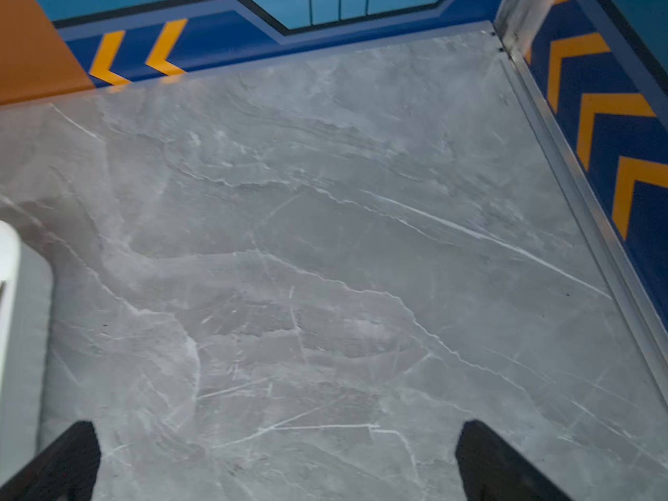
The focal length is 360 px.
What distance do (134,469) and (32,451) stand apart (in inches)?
3.51

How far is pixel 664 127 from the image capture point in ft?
1.163

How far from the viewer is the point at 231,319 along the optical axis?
33.0cm

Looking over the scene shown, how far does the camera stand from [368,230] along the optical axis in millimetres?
366

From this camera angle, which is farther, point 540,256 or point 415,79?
point 415,79

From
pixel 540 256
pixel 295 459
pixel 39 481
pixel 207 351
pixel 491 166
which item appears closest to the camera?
pixel 39 481

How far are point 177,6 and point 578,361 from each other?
1.768 feet

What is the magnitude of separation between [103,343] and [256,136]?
26.5 cm

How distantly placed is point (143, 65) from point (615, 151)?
576mm

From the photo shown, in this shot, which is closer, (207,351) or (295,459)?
(295,459)

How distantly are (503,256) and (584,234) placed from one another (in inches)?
3.05

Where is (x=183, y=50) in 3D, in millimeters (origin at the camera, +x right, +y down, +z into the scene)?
(-206, -256, 455)

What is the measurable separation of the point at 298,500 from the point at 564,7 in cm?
54.6

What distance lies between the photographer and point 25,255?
0.296 metres

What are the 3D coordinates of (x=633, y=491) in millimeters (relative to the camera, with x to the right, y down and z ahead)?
(209, 159, 291)

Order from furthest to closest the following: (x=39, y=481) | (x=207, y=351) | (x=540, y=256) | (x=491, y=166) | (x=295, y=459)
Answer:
(x=491, y=166) → (x=540, y=256) → (x=207, y=351) → (x=295, y=459) → (x=39, y=481)

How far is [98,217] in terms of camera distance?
37.2 cm

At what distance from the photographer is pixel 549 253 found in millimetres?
358

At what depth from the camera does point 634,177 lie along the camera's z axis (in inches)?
15.30

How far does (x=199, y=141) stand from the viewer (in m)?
0.412

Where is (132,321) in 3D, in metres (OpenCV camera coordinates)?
(-0.198, 0.065, 0.328)

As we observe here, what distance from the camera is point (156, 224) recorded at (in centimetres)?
36.8

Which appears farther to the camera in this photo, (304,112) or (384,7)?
(384,7)
